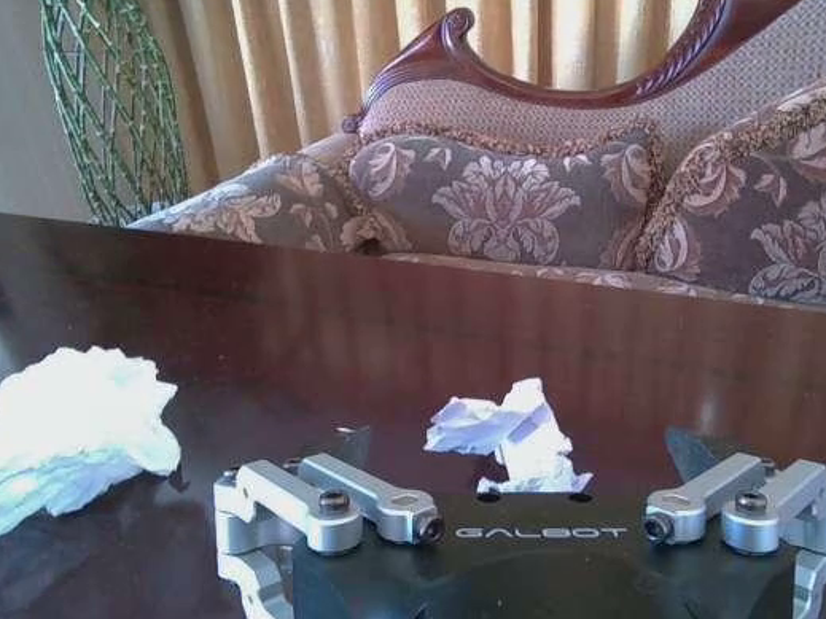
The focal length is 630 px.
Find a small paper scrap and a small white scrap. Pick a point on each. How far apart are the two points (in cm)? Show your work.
Small paper scrap: at (516, 430), depth: about 22.8 cm
Small white scrap: at (77, 427), depth: about 21.6 cm
Difference in the image plane: about 15.5 cm
Depth difference = 22.8 - 21.6 = 1.2 cm
Total distance = sqrt(difference in the image plane^2 + depth difference^2) = sqrt(15.5^2 + 1.2^2) = 15.5 cm
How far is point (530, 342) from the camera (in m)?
0.312
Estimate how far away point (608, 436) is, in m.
0.245
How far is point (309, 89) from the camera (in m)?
2.283
